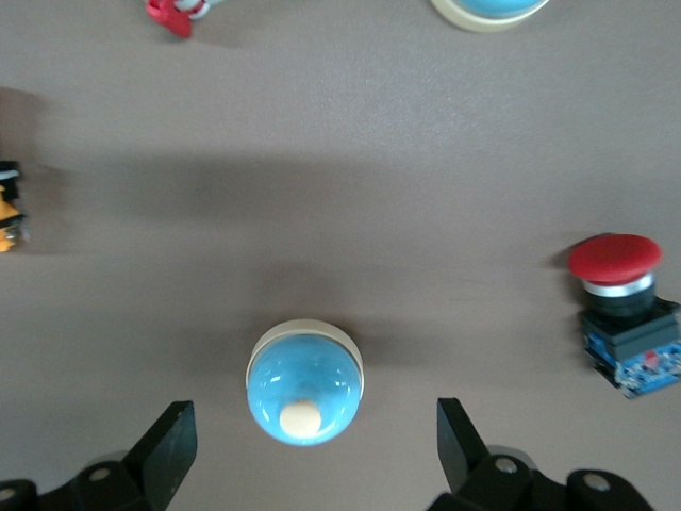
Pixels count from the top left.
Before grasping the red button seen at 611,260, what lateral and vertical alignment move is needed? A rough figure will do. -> 14 centimeters right, 5 centimeters up
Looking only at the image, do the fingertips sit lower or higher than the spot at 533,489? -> higher
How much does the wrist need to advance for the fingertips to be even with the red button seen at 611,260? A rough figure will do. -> approx. 3 centimeters
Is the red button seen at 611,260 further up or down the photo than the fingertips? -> up
